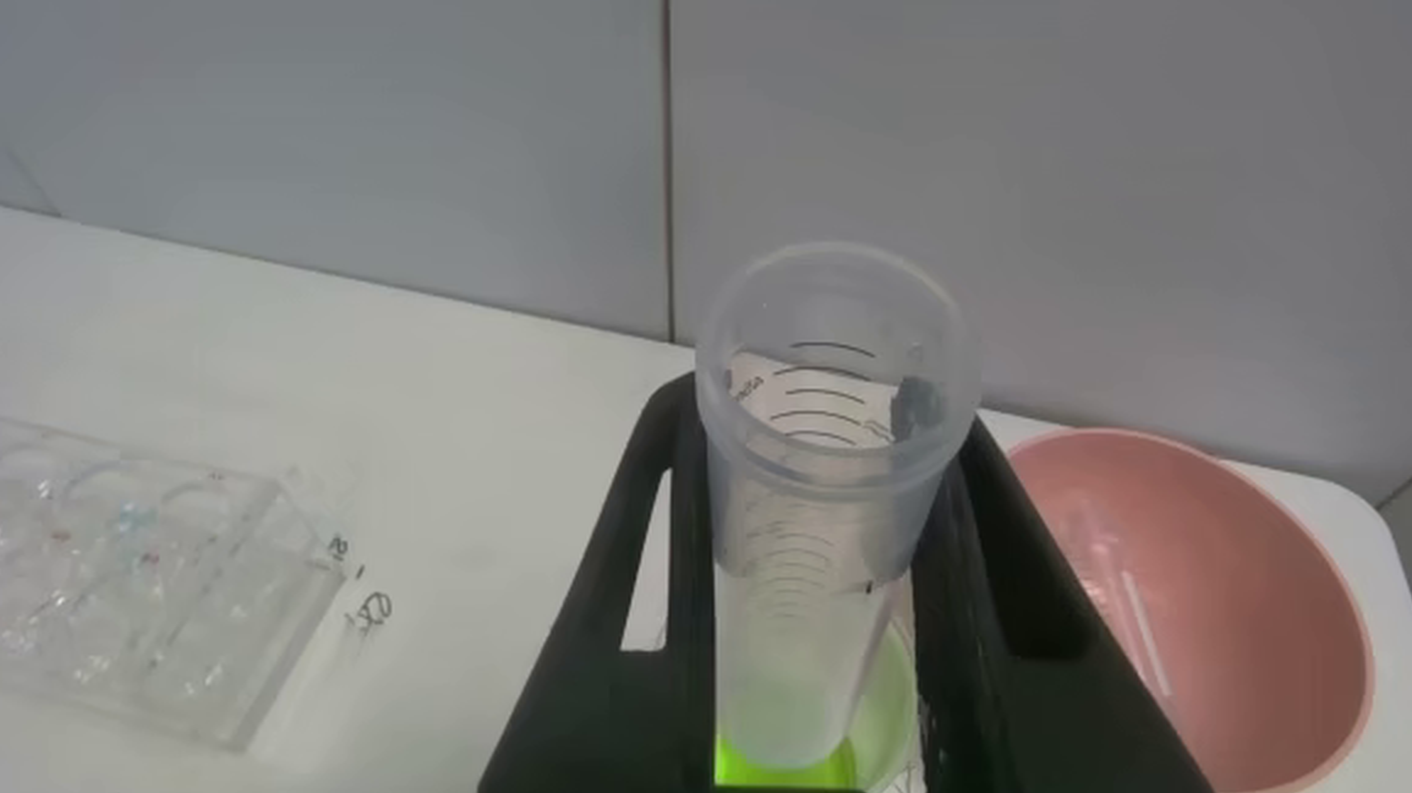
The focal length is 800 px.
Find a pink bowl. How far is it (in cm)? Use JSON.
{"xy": [1244, 635], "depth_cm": 32.4}
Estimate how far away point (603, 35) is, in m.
0.33
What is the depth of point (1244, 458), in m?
0.42
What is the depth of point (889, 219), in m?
0.36
